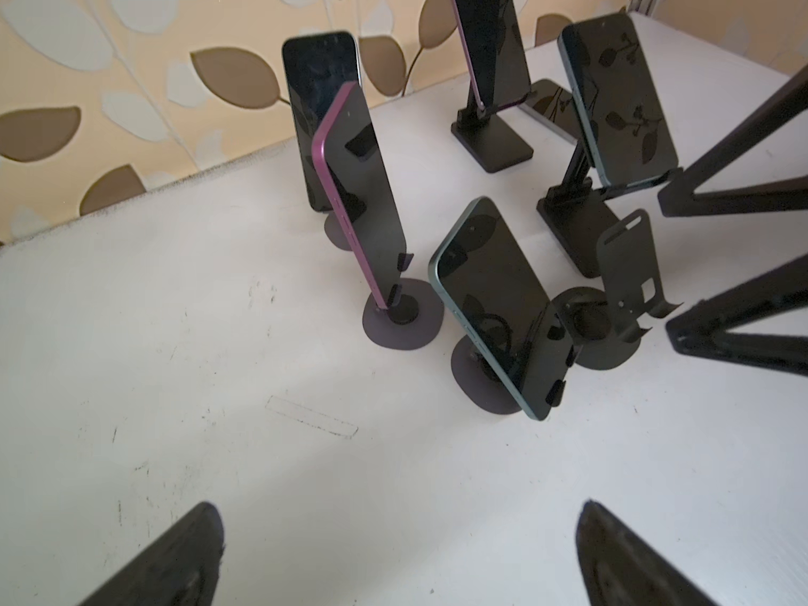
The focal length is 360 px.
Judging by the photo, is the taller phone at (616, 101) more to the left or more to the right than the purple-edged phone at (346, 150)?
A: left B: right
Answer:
B
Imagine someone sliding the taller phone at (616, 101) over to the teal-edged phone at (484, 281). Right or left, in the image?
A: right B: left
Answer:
B
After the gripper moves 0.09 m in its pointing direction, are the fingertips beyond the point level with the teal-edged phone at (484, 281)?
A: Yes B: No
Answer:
B
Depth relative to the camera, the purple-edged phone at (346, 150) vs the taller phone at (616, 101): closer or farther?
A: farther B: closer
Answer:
B
